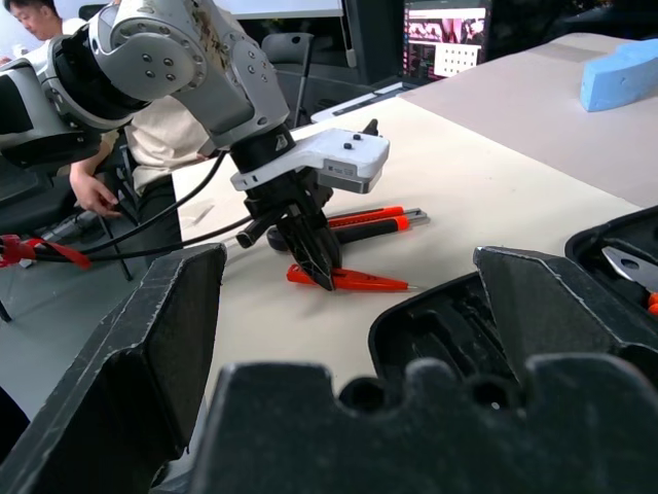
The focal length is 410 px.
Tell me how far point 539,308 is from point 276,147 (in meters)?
0.243

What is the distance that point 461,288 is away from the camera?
0.278 metres

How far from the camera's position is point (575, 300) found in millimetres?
65

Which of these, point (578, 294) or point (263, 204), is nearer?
point (578, 294)

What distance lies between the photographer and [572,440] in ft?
0.136

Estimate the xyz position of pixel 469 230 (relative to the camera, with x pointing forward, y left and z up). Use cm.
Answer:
(36.1, -12.6, 1.2)

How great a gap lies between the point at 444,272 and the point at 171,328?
287 mm

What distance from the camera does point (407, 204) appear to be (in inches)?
16.29

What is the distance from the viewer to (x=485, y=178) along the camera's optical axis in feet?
1.378

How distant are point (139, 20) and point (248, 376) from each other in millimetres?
241

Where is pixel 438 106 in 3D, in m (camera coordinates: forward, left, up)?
(0.609, -0.167, 0.203)

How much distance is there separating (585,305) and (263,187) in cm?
25.3

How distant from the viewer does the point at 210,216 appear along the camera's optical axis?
1.586 feet

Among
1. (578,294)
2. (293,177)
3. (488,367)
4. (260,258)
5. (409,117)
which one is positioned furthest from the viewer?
(409,117)

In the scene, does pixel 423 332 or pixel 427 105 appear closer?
pixel 423 332

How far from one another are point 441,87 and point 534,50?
0.211m

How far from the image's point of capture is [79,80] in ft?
0.838

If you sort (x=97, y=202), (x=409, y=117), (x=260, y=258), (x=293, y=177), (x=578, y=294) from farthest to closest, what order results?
1. (x=97, y=202)
2. (x=409, y=117)
3. (x=260, y=258)
4. (x=293, y=177)
5. (x=578, y=294)

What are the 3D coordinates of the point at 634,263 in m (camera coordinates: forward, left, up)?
(0.263, -0.199, -0.013)

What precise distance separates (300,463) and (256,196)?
275mm

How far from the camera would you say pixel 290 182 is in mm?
293

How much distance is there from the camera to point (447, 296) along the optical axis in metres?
0.276

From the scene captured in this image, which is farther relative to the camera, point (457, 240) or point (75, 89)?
point (457, 240)
